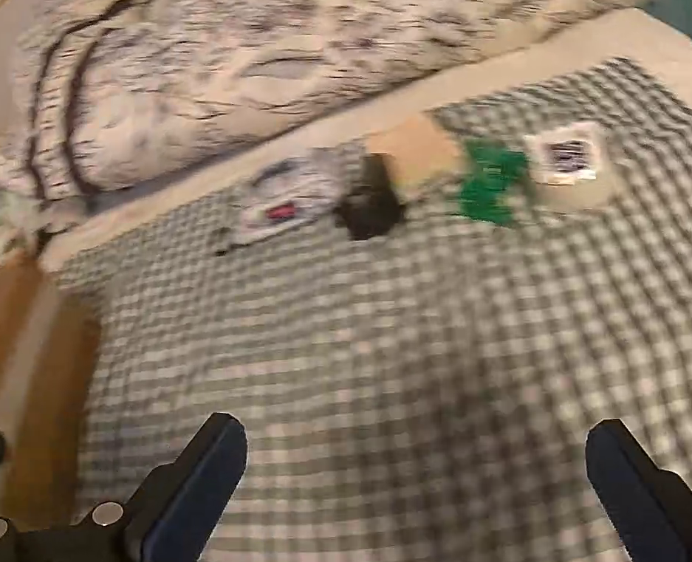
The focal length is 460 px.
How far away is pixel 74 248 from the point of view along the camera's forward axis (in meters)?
0.71

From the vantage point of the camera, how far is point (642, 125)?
0.36 m

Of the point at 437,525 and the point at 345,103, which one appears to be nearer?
the point at 437,525

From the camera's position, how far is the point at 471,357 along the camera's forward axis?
0.964 feet

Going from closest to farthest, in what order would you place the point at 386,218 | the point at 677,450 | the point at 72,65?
the point at 677,450 < the point at 386,218 < the point at 72,65

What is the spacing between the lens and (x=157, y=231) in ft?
1.93

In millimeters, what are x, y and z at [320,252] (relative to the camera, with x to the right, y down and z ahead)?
(-24, -26, 431)

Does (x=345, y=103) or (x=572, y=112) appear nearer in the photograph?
(x=572, y=112)

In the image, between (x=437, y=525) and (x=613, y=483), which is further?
(x=437, y=525)

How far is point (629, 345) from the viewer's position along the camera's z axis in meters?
0.25

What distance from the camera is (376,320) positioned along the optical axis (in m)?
0.35

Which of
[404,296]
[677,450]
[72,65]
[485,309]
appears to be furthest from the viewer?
[72,65]

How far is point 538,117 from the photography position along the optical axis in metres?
0.41

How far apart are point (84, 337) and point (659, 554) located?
1.776 ft

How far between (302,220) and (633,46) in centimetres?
49.3

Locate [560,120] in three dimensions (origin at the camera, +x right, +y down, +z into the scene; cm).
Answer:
(20.8, -16.3, 39.9)

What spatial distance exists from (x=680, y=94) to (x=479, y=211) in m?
0.28

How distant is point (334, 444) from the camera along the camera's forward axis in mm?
301

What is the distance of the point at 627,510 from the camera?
0.243ft

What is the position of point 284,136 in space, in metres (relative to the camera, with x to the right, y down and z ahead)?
(-0.090, -0.203, 0.618)

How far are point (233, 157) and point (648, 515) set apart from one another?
0.66 meters

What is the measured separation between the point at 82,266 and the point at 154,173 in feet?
0.60

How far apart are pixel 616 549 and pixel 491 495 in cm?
8.2
